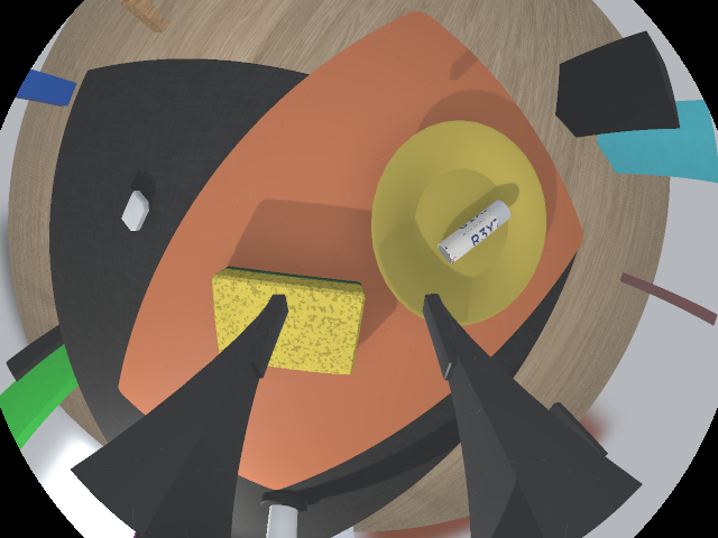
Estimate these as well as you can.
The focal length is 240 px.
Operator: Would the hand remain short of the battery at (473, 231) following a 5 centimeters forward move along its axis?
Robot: Yep.
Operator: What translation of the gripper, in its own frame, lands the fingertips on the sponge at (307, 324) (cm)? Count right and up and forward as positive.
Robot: -3.4, -4.7, +3.9
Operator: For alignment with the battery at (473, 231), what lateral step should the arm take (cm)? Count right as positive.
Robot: +8.6
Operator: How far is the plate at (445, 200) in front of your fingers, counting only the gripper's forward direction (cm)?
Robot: 9.1
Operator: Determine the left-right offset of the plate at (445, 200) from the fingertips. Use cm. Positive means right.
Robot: +6.8
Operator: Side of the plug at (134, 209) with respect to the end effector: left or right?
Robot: left
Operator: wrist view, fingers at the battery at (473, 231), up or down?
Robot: up
